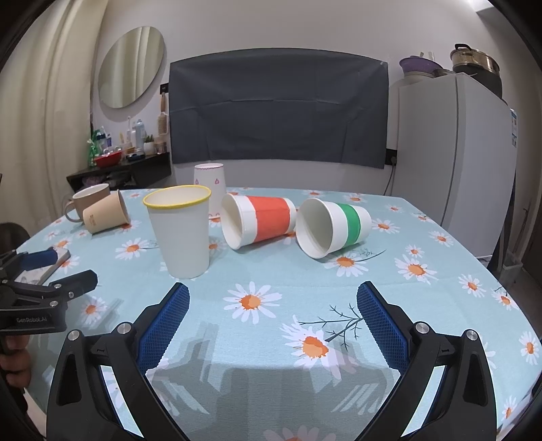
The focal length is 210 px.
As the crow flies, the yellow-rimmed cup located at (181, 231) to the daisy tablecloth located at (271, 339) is 127 mm.
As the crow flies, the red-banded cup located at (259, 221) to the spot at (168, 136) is 1027 mm.
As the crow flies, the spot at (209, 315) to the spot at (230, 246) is 118 mm.
